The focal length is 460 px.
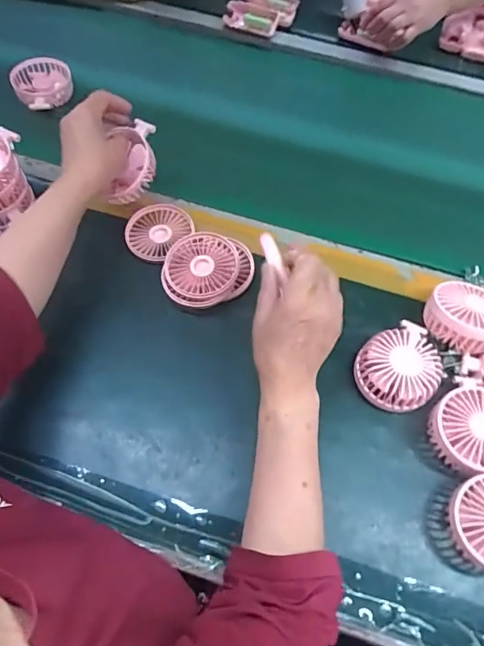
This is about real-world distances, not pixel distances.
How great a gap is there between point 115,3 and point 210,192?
451mm

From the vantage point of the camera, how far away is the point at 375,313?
577 mm

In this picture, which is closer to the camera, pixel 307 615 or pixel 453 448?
pixel 307 615

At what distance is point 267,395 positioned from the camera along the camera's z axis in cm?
41.1

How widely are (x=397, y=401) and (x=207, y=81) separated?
2.160ft

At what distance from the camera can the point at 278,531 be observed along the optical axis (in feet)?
1.271

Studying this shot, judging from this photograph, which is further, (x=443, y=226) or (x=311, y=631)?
(x=443, y=226)

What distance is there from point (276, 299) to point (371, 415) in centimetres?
19.7

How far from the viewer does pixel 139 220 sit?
2.047 feet

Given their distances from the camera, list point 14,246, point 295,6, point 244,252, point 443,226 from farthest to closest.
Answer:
point 295,6, point 443,226, point 244,252, point 14,246

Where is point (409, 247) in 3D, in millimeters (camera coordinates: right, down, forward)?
(278, -122, 780)

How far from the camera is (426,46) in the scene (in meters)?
0.863

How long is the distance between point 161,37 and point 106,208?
1.536 ft

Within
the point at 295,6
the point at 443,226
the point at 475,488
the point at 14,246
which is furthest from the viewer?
the point at 295,6

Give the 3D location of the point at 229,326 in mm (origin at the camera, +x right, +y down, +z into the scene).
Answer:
(-16, 5, 551)

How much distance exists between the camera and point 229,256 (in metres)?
0.565

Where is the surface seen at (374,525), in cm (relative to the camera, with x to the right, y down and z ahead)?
(13.8, 21.1, 46.8)

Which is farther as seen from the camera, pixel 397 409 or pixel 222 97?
pixel 222 97

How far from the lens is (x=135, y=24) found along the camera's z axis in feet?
3.060

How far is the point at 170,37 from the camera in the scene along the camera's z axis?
0.906m

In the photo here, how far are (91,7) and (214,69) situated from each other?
307mm

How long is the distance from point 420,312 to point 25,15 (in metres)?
0.972

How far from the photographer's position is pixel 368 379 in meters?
0.503
